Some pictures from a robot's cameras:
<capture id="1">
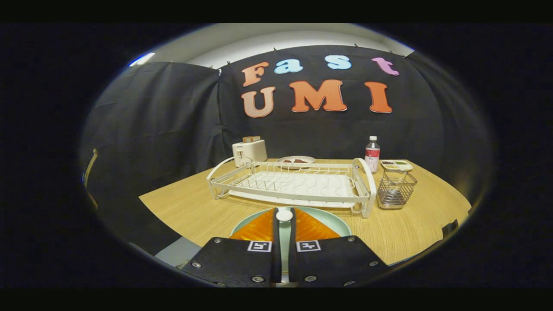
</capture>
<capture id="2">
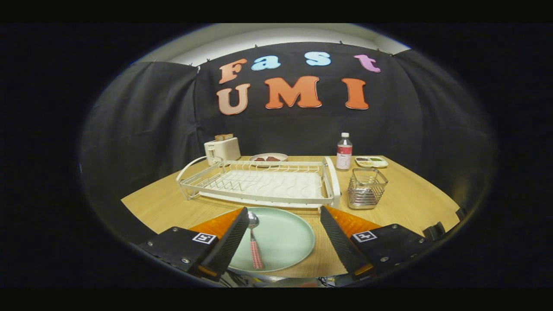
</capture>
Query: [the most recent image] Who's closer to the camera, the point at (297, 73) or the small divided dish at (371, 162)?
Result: The small divided dish at (371, 162)
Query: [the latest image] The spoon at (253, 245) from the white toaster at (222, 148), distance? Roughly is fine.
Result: Approximately 0.56 meters
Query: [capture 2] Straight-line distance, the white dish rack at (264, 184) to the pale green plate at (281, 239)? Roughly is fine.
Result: Approximately 0.25 meters
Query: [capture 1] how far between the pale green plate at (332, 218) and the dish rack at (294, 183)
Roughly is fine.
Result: Approximately 0.24 meters
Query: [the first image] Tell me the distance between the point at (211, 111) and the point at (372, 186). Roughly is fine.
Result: Approximately 1.18 meters
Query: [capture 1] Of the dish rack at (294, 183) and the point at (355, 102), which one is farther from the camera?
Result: The point at (355, 102)
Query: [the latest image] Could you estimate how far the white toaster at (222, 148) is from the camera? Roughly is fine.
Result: Approximately 0.65 meters
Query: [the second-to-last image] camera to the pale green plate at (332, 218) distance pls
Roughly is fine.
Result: Approximately 0.24 meters
